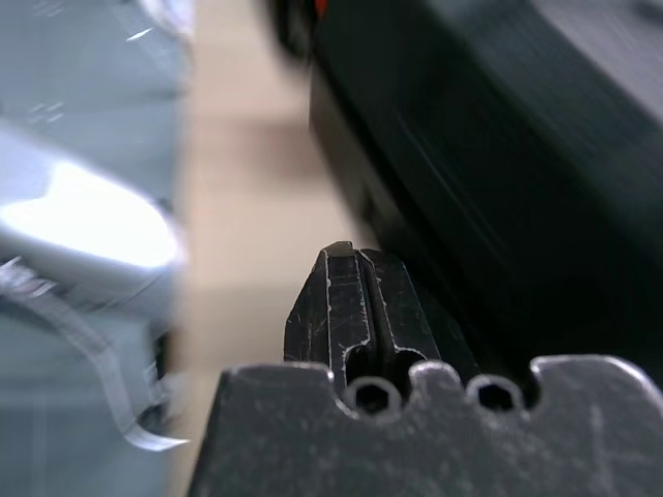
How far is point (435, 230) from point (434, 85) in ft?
0.094

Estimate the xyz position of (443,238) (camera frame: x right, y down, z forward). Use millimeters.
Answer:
(20, -1, 73)

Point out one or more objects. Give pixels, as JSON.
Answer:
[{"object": "case", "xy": [497, 176]}]

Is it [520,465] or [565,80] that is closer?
[520,465]

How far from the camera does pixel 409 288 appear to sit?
69 millimetres

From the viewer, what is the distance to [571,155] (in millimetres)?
66

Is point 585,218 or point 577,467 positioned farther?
point 585,218

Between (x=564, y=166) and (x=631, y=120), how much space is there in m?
0.013

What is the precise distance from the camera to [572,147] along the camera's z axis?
0.067 metres

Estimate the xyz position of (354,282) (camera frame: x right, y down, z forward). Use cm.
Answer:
(0.5, 0.7, 7.1)

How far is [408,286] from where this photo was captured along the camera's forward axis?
0.070 metres

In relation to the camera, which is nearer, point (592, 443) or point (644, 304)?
point (592, 443)

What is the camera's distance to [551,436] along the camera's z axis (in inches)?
1.75

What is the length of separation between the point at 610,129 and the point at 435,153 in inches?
1.08

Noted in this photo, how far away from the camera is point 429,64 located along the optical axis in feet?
0.264

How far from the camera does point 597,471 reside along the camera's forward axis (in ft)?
0.135

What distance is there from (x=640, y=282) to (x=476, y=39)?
0.164ft

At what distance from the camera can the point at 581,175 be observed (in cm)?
6.5
